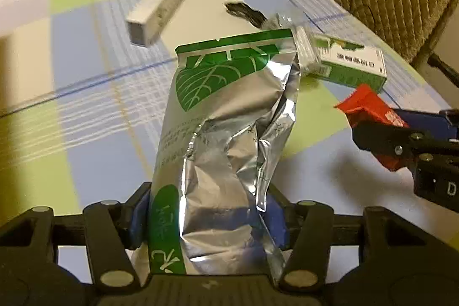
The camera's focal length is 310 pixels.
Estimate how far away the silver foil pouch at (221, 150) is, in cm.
13.8
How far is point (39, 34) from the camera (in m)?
0.400
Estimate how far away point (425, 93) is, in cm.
36.2
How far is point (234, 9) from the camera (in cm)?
43.3
